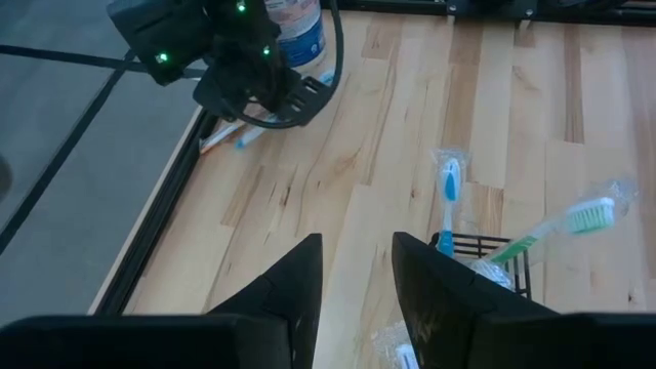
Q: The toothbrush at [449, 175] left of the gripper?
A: nope
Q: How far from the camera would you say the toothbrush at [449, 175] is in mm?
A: 222mm
